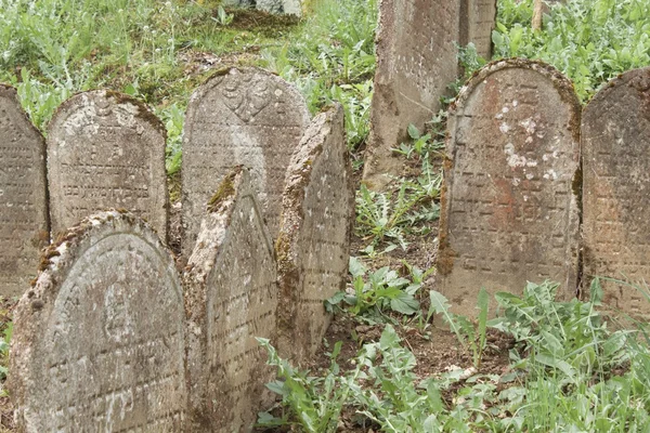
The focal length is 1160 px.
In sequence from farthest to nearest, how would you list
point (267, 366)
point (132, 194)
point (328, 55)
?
1. point (328, 55)
2. point (132, 194)
3. point (267, 366)

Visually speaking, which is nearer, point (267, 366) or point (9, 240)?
point (267, 366)

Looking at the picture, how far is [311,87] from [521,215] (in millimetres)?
3045

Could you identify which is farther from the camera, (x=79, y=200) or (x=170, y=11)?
(x=170, y=11)

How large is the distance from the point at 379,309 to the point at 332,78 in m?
3.40

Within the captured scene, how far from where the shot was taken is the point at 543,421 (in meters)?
4.37

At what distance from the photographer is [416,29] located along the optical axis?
25.5 ft

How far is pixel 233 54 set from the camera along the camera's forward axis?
10312 mm

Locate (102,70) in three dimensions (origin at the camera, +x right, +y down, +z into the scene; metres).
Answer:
(-1.92, -1.26, 10.05)

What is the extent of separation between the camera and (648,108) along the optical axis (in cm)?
562

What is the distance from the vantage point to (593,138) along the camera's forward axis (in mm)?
5676

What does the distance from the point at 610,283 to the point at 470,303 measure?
2.31 feet

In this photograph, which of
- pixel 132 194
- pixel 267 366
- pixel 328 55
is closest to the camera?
pixel 267 366

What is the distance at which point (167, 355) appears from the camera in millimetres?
4105

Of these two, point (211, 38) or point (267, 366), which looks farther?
point (211, 38)

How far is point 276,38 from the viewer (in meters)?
10.8

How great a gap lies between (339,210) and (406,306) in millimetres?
625

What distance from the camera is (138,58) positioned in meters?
10.2

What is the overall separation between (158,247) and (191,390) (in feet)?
2.06

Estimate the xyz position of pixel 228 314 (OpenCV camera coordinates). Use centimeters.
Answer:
(-38, 38, 457)

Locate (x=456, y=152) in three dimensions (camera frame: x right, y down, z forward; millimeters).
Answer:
(663, -325, 5871)

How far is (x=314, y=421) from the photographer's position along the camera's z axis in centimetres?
464

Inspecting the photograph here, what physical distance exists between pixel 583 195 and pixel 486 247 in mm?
547
